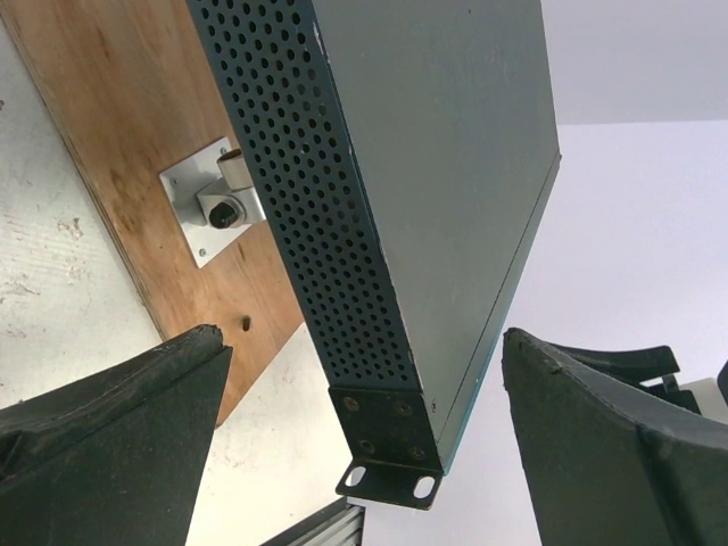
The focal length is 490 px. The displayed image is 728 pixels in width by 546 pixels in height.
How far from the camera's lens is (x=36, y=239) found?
36.1 cm

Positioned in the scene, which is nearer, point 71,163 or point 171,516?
point 171,516

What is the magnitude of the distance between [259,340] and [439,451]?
42.4 centimetres

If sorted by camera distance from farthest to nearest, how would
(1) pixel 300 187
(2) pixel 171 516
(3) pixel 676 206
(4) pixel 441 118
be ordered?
(3) pixel 676 206, (4) pixel 441 118, (1) pixel 300 187, (2) pixel 171 516

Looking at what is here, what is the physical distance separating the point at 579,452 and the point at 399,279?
0.09m

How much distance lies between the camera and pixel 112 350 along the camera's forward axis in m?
0.42

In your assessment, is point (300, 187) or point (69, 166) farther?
point (69, 166)

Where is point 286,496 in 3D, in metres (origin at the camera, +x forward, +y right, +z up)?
(0.693, -0.109, -0.316)

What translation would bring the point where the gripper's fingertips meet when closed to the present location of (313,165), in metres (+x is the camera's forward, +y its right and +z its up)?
(0.012, -0.016, 0.054)

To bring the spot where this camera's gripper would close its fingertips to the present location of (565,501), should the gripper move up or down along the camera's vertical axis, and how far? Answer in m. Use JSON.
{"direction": "down", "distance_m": 0.027}

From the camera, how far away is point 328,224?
168 millimetres

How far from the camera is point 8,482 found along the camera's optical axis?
0.210ft

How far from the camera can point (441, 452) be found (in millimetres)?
199

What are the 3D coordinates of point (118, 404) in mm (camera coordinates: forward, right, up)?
(90, -44, -24)

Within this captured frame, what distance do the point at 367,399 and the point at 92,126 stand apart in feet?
1.06

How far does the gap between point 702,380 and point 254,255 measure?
445 mm

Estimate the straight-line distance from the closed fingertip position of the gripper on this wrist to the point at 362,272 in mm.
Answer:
29

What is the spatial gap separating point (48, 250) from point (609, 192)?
0.81 meters

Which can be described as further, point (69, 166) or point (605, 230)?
point (605, 230)

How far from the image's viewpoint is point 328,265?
0.579 ft

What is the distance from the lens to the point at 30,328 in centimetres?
36.1

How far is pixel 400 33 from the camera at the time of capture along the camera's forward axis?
187 millimetres

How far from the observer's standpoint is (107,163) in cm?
39.6

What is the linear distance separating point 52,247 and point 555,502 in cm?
39.1

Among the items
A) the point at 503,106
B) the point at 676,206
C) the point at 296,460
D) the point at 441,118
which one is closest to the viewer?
the point at 441,118

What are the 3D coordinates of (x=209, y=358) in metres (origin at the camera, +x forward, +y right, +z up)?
(0.135, -0.042, -0.023)

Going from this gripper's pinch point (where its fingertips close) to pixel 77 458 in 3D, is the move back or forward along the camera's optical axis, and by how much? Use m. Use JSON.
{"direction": "back", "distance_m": 0.071}
